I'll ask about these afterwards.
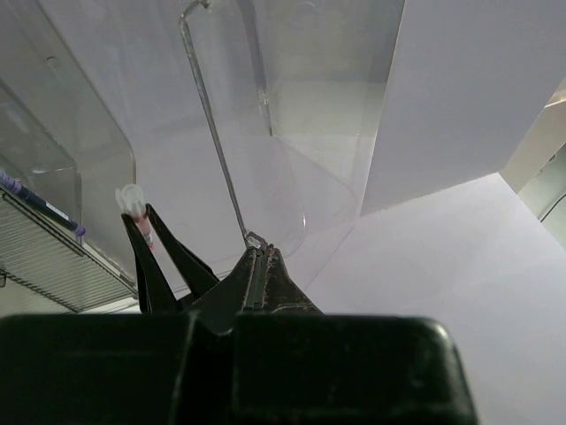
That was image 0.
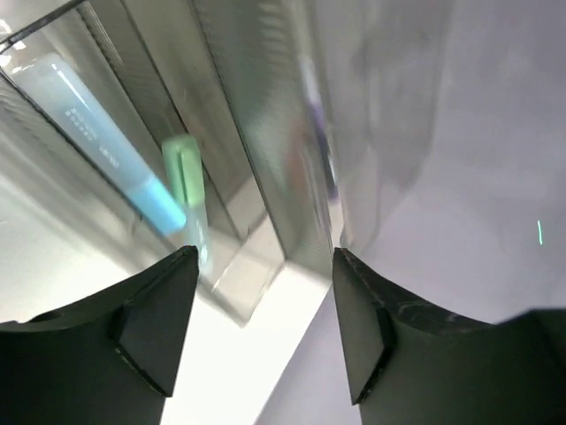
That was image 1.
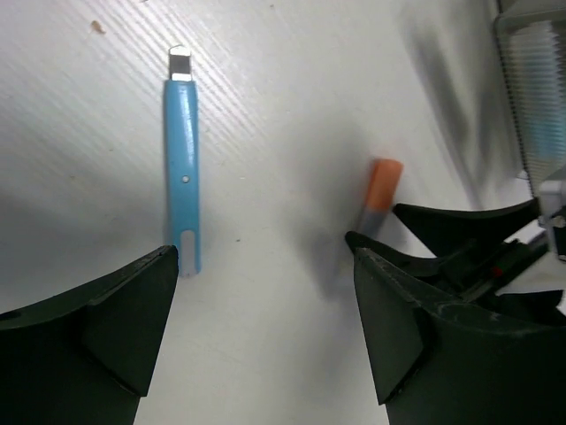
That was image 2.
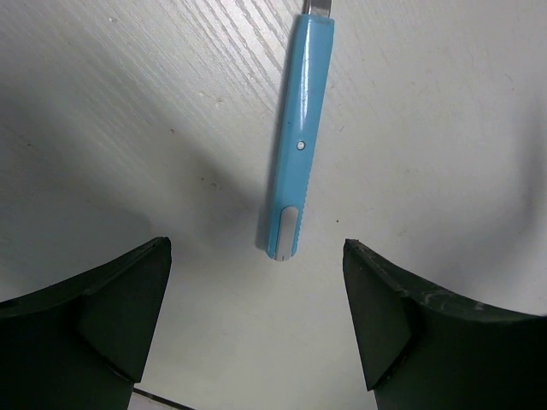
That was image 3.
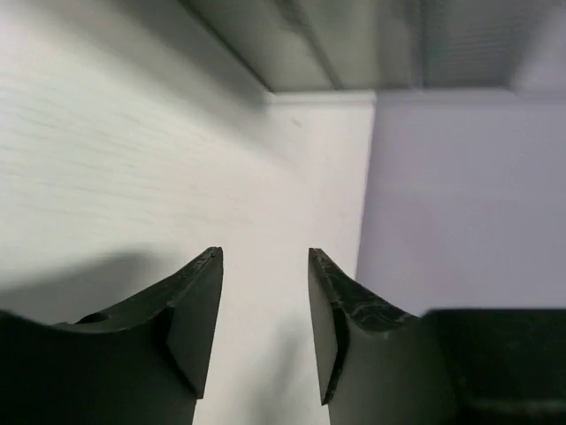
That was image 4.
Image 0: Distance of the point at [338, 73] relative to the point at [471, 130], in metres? 0.381
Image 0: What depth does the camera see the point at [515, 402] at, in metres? 0.628
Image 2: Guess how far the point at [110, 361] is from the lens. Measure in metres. 0.093
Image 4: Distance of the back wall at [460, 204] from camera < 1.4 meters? yes
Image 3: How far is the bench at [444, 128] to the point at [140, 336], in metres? 0.203
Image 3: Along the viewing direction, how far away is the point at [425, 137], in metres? 0.205
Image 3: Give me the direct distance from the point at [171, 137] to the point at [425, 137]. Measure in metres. 0.150
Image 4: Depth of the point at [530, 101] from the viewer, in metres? 0.620
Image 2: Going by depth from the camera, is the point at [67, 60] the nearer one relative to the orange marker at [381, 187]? yes
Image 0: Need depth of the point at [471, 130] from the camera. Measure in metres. 0.684
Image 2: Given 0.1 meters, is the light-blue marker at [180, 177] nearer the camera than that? no
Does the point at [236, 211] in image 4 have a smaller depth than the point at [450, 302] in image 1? yes
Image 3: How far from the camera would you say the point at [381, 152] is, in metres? 0.198
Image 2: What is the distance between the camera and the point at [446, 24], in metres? 0.284
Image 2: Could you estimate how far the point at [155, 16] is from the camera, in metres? 0.186
